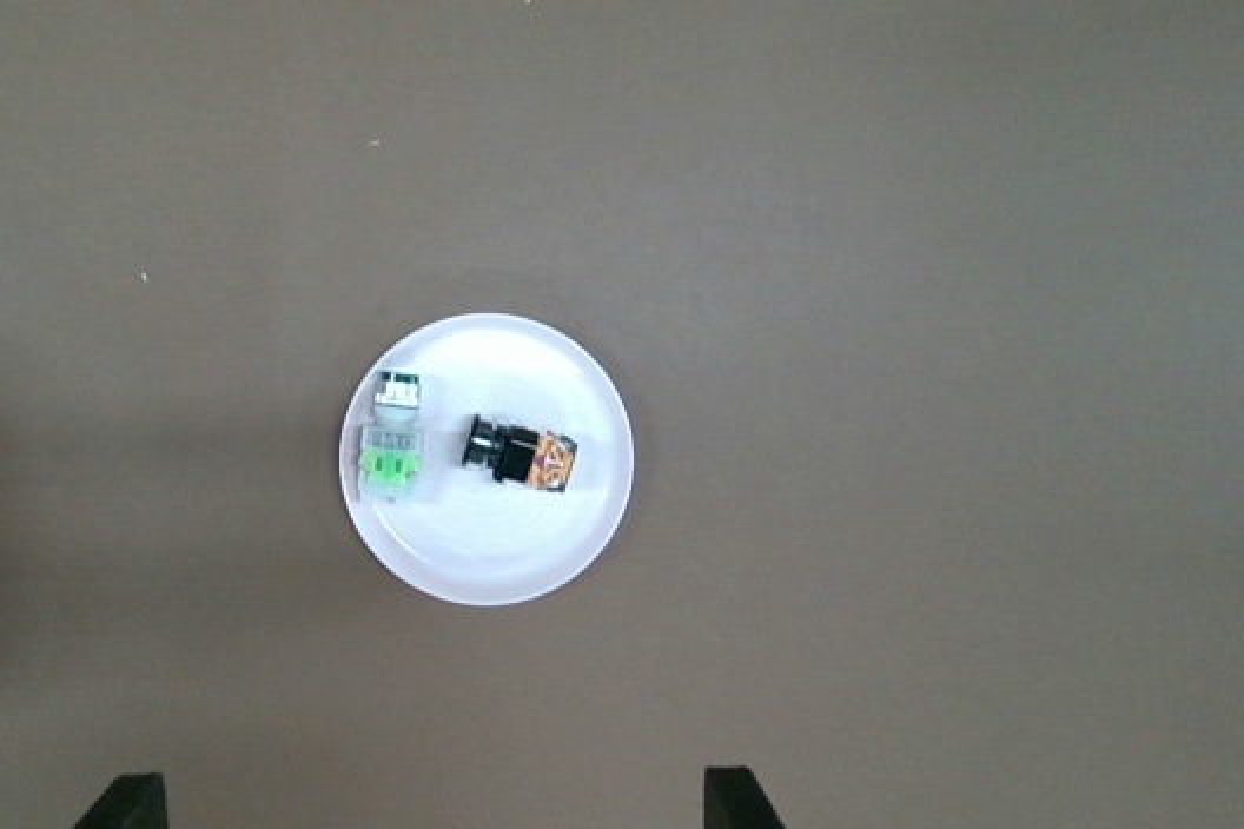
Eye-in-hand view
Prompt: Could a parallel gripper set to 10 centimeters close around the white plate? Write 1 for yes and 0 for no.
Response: 0

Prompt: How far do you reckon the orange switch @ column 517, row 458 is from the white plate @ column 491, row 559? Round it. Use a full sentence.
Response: The segment joining the orange switch and the white plate has a length of 7 centimeters.

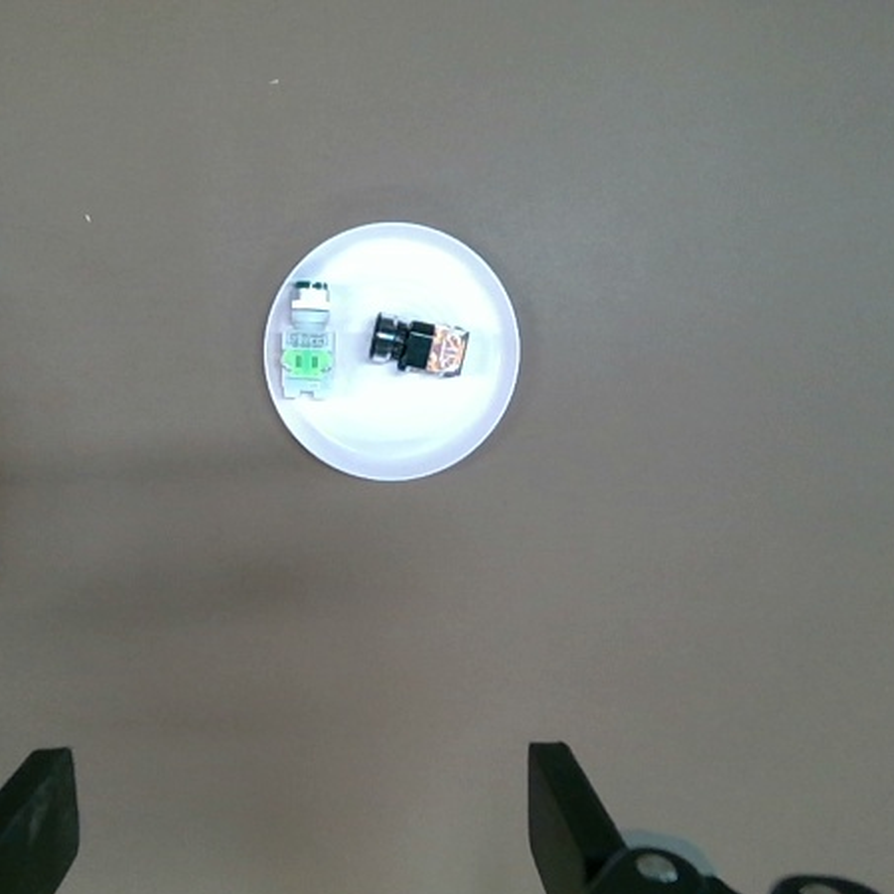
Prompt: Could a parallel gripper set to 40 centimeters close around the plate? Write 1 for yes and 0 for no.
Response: 1

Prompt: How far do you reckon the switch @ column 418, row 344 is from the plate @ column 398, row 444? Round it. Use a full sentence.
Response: The segment joining the switch and the plate has a length of 8 centimeters.

